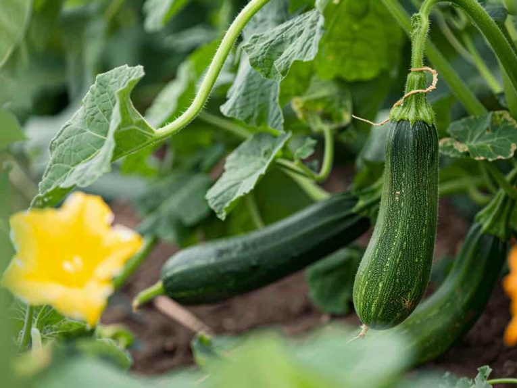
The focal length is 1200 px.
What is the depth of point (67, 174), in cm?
89.4
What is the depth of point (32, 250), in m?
0.743
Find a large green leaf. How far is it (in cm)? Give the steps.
Pixel: (94, 136)
Edge pixels: (44, 205), (143, 70)
Size in the image = √((143 - 44)² + (205 - 70)²) = 167 px
Real size ≈ 12.5 cm
Distance = focal length · real size / size in the image = 1200 · 12.5 / 167 = 89.8 cm
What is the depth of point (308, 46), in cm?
94.2
